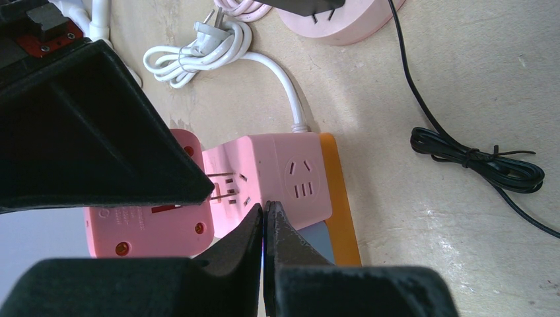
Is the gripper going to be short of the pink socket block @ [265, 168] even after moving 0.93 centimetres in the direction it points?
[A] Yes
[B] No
[A] Yes
